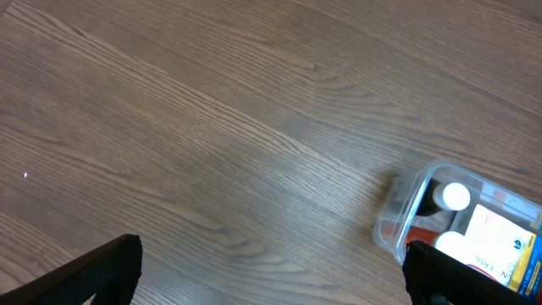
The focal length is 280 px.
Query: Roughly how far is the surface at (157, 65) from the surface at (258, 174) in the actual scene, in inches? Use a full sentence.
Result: The estimated distance from the surface at (258, 174) to the surface at (157, 65) is 8.9 inches.
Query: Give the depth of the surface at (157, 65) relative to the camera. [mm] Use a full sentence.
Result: The surface at (157, 65) has a depth from the camera of 420 millimetres.
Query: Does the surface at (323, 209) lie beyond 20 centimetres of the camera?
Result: Yes
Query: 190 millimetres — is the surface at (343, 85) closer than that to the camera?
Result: No
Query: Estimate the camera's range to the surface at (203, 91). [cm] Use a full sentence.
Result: From where the picture was taken, the surface at (203, 91) is about 41.7 centimetres away.
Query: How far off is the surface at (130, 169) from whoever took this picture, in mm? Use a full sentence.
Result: The camera is separated from the surface at (130, 169) by 396 millimetres.
